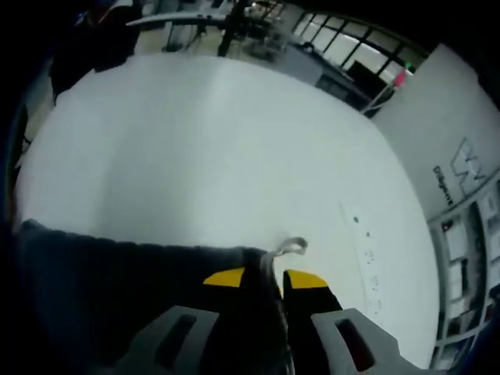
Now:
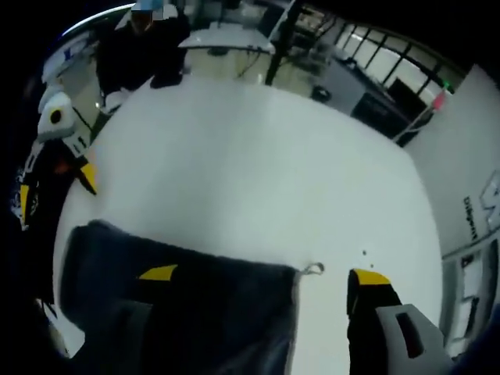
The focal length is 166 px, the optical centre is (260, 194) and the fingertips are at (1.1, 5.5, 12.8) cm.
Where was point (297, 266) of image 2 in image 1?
[264, 247]
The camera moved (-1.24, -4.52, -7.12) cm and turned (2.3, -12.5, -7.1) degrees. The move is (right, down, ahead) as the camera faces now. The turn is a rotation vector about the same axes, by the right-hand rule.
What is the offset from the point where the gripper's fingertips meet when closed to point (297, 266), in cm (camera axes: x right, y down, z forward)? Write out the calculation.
Same point in image 1: (264, 247)
Lens distortion: small
Without the rotation = (264, 247) rotated by (-2.3, 12.5, 7.1) degrees = (294, 258)
Shift in y = 258 - 266 = -8 px, too small to triangulate
Depth by eye ~ 21.8 cm
Right of the camera ~ 5.3 cm
Down from the camera ~ 10.3 cm
From the fingertips = (right, down, depth) - fingertips = (5.3, 10.3, 21.8) - (1.1, 5.5, 12.8) = (4.2, 4.8, 9.0) cm
Would closing now pinch that exact spot? no
